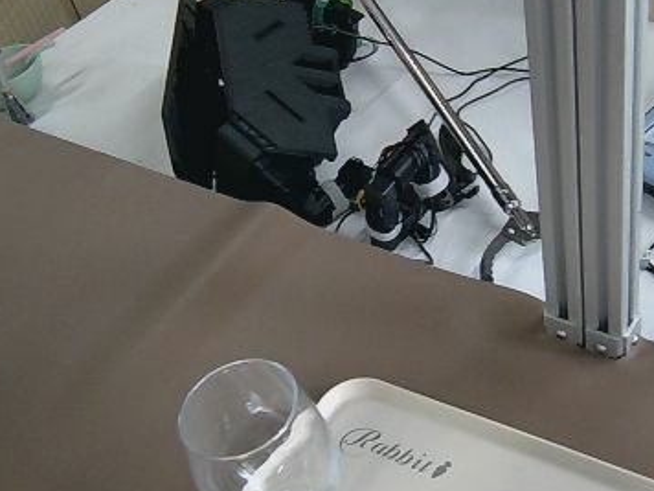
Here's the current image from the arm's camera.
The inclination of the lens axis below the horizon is 40°.
